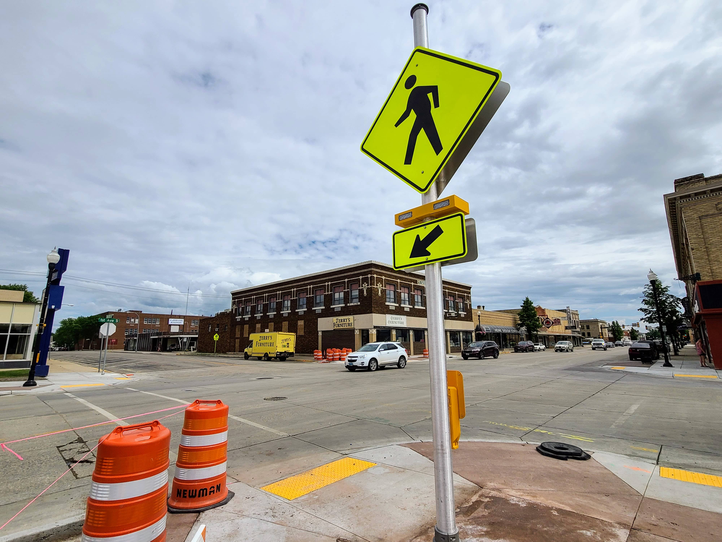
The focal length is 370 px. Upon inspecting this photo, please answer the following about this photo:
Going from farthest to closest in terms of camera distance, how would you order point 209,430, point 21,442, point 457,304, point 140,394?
point 457,304 > point 140,394 > point 21,442 > point 209,430

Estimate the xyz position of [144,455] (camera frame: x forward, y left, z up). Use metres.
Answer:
(2.58, 1.53, -1.31)

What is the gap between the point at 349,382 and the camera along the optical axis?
15.2 meters

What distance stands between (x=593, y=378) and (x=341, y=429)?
1362 cm

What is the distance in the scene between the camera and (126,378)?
18812 mm

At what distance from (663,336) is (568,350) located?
35239mm

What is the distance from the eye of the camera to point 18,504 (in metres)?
4.04

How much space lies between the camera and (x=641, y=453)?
18.4 ft

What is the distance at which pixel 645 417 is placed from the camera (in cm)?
819

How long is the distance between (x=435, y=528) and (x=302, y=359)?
3538 cm

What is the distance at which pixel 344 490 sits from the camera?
4.16m

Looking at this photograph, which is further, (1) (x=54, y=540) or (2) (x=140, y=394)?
(2) (x=140, y=394)

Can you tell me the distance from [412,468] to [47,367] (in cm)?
2222

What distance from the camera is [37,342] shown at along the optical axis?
595 inches

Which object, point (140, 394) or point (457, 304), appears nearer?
point (140, 394)

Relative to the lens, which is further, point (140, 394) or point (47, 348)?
point (47, 348)

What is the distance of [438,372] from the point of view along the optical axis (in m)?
2.60

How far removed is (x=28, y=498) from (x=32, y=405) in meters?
8.19

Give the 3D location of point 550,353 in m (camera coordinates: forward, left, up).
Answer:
(46.62, -24.20, -10.52)

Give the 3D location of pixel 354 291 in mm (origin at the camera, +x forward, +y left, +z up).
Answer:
(37656, 716, -2149)

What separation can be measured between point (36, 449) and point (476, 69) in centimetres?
832

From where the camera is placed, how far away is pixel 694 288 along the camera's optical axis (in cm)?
2164

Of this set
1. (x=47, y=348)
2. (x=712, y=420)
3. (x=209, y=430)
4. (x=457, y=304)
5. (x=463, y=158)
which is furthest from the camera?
(x=457, y=304)
